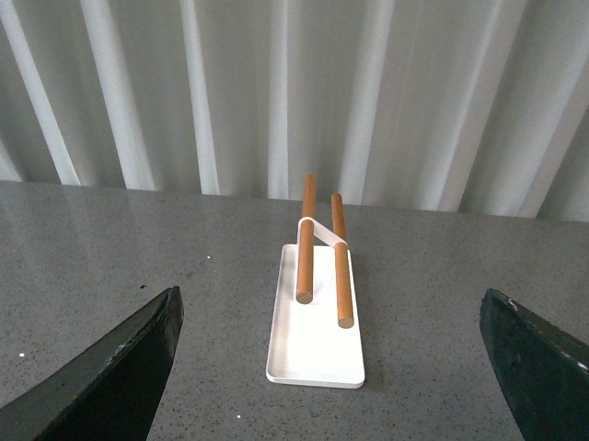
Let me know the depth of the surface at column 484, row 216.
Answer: I'd estimate 72.6 cm.
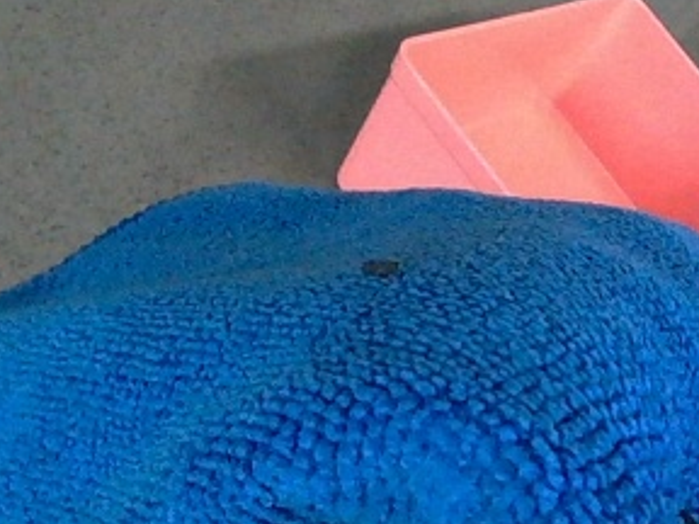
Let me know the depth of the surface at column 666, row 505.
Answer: I'd estimate 7.8 cm.
